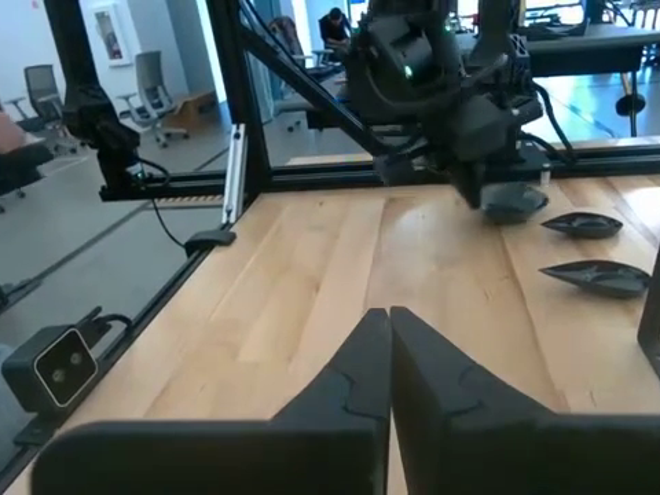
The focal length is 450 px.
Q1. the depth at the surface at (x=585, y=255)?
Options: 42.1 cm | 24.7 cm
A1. 42.1 cm

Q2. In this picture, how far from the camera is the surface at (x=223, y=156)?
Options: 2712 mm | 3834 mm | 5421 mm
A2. 3834 mm

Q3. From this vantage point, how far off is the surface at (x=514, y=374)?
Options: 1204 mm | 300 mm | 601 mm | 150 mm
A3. 300 mm

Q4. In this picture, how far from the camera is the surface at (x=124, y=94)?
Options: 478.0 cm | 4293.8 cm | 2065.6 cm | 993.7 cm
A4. 478.0 cm

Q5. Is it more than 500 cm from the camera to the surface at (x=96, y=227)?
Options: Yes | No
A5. No

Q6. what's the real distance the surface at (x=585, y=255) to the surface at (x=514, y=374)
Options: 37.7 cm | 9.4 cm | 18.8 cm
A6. 18.8 cm

